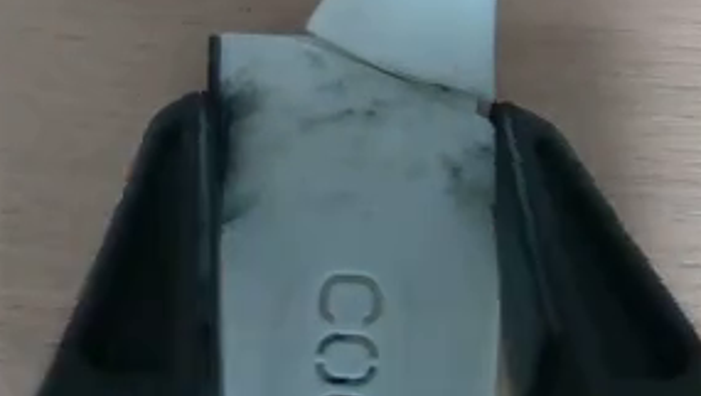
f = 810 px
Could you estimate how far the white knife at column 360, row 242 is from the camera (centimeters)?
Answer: 11.9 centimetres
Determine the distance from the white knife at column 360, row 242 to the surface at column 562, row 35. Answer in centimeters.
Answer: 4.4 centimetres
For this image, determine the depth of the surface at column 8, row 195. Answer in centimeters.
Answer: 11.9 centimetres
